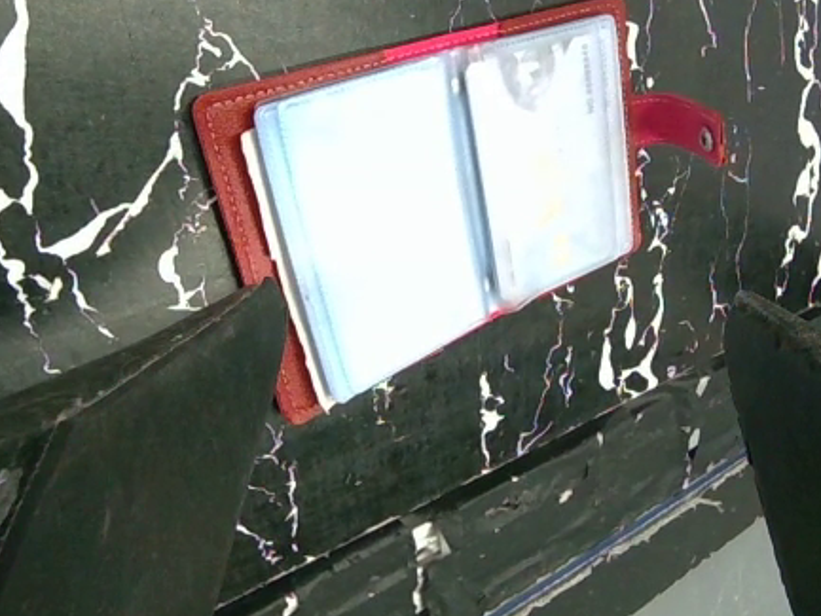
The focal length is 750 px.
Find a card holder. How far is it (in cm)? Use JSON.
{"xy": [419, 186], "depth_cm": 23.3}
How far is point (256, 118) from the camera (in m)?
0.195
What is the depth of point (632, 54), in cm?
29.3
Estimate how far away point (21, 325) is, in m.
0.181
